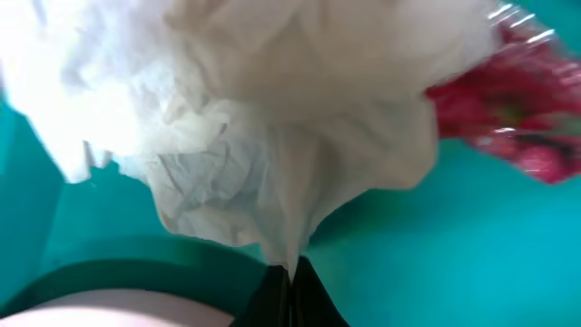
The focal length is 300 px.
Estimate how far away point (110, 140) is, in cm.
8.3
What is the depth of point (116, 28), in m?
0.08
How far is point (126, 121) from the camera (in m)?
0.08
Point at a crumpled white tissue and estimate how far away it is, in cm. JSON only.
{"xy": [271, 136], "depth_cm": 8.6}
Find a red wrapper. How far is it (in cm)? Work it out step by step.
Location: (513, 118)
Edges: (493, 154), (548, 28)
Size in pixels = sqrt((548 - 493)**2 + (154 - 28)**2) = 137 px
Actual size ~ 3.5 cm
Distance = focal length * actual size / size in pixels = 300 * 3.5 / 137 = 7.7 cm
